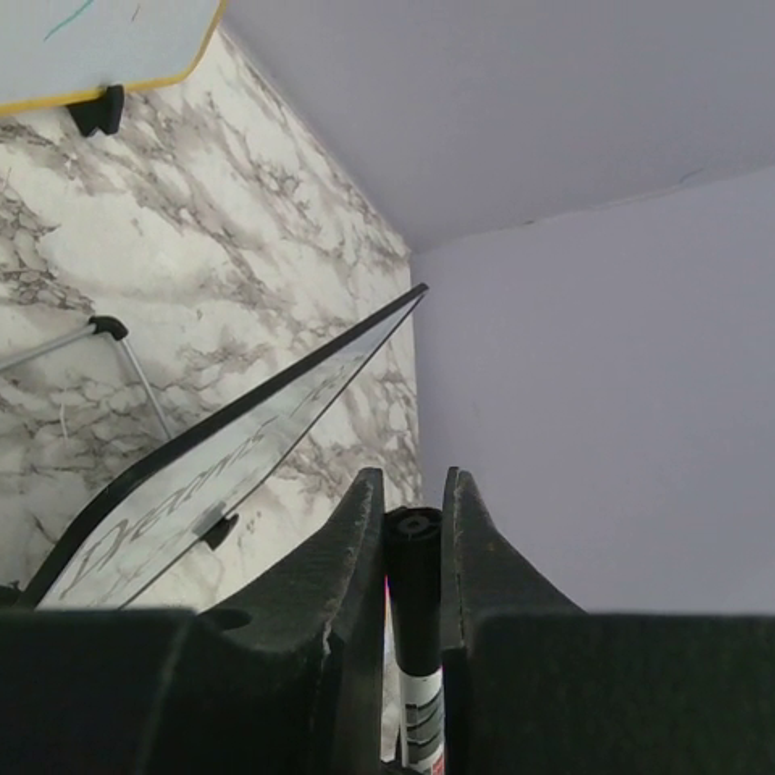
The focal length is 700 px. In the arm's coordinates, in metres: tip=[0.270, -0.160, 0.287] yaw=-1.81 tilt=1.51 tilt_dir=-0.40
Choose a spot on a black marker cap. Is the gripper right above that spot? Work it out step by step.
Black marker cap: pixel (409, 523)
Spot straight below the gripper: left of the picture
Gap right in the picture ≈ -0.033 m (as if seen from straight overhead; perspective puts the point's pixel right of the landing spot)
Gap up in the picture ≈ -0.021 m
Picture right, in the arm's axes = (cos(yaw), sin(yaw)) = (cos(-1.81), sin(-1.81)) = (-0.237, -0.972)
Picture up, in the arm's axes = (-sin(yaw), cos(yaw)) = (0.972, -0.237)
Move = gap right × picture right + gap up × picture up = -0.033 × (-0.237, -0.972) + (-0.021) × (0.972, -0.237) = (-0.013, 0.037) m
New position = tip + move = (0.270, -0.160) + (-0.013, 0.037) = (0.257, -0.123) m
Distance to move = √((-0.013)² + 0.037²) = 0.039 m
Lined up (within 0.02 m)? 0.039 ≥ 0.02, so no
